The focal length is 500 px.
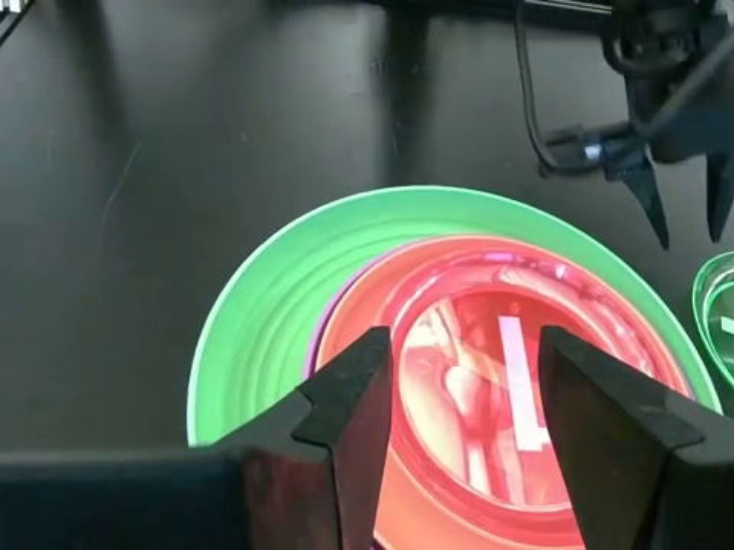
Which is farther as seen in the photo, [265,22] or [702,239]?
[265,22]

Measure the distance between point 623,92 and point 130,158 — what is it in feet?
1.496

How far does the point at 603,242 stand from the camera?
0.351m

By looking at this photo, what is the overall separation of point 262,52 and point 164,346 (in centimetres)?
29.9

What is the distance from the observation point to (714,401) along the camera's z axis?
0.229 meters

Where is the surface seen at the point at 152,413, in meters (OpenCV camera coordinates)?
(-0.103, 0.067, 0.251)

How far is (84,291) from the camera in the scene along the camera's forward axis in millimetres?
290

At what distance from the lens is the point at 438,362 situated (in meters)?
0.241

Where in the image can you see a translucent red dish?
(500,381)

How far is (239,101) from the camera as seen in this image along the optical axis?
408 mm

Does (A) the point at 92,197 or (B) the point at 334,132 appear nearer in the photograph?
(A) the point at 92,197

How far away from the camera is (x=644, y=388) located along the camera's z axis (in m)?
0.071

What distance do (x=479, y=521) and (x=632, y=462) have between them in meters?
0.141

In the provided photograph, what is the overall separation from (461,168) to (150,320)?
24.2 centimetres

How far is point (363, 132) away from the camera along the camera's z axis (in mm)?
400

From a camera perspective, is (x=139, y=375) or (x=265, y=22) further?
(x=265, y=22)

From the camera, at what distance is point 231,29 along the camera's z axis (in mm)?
472

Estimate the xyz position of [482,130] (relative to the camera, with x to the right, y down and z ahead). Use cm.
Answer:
(10.0, -12.4, 41.8)
